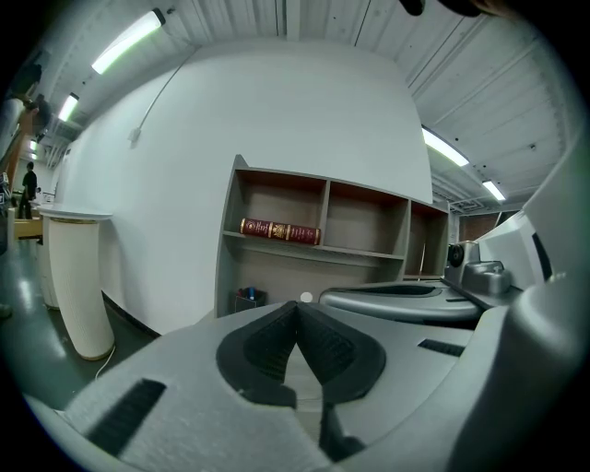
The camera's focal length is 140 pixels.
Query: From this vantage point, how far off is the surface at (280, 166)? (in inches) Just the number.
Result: 21.9
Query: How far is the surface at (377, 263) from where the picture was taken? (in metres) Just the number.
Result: 0.515
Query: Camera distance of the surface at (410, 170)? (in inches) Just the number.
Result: 22.8
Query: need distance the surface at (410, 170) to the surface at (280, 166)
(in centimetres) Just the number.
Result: 67.9
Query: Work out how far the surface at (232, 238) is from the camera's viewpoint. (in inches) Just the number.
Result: 18.6
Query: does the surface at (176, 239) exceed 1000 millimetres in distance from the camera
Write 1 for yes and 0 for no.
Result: 0
